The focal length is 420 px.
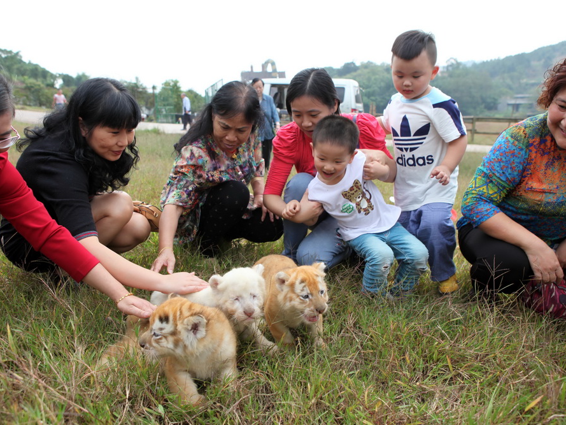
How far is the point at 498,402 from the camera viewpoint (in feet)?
7.06

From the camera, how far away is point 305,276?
2583 mm

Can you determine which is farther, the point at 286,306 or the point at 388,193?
the point at 388,193

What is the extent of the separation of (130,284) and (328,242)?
5.43ft

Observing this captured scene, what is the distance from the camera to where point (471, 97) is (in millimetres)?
50696

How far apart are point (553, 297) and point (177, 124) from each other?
1352 inches

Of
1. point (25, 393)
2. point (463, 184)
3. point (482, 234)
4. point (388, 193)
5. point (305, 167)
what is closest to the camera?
point (25, 393)

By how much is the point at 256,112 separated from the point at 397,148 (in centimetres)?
126

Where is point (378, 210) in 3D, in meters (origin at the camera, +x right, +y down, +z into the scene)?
(0.78, -0.02, 3.42)

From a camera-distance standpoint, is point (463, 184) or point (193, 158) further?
point (463, 184)

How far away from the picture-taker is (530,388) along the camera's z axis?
2.29 m

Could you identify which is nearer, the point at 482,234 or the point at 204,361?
the point at 204,361

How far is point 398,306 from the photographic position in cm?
309

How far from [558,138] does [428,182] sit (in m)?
1.01

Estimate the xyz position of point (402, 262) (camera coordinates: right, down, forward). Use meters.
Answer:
(0.94, 0.39, 3.29)

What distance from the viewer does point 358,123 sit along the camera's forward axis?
371cm

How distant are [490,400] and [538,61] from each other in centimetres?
7973

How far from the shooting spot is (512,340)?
8.90ft

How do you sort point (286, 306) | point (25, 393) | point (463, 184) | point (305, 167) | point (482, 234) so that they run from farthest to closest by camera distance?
1. point (463, 184)
2. point (305, 167)
3. point (482, 234)
4. point (286, 306)
5. point (25, 393)

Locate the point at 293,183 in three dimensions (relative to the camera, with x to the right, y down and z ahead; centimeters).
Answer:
(9, -26, 368)

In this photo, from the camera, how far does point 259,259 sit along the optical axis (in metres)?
3.85

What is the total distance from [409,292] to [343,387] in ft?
4.24

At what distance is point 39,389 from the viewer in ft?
6.17
